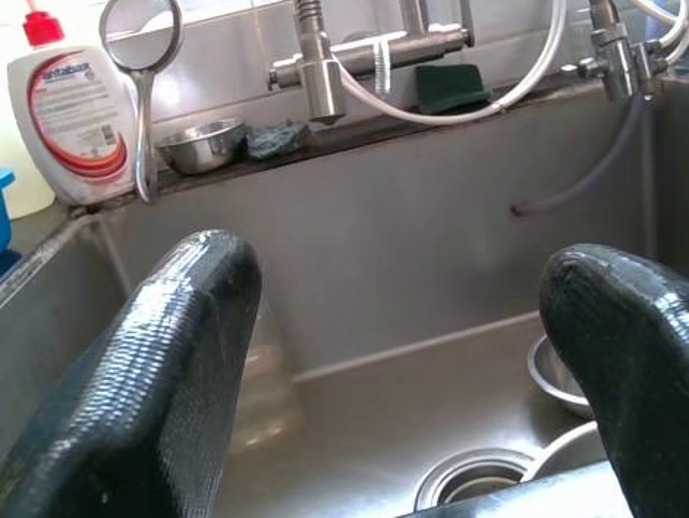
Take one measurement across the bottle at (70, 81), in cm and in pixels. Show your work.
Real size ~ 8.6 cm
Endpoints: (11, 102), (112, 67)
Size in the image = sqrt((112 - 11)**2 + (102 - 67)**2) = 107 px
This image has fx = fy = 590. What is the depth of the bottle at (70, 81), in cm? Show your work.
Distance from the camera = focal length * real size / size in the image = 590 * 8.6 / 107 = 47.4 cm
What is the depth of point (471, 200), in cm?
56.2
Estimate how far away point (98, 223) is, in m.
0.511
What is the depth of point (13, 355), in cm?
34.7
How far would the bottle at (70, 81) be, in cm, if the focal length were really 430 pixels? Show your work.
Distance from the camera = focal length * real size / size in the image = 430 * 8.6 / 107 = 34.6 cm
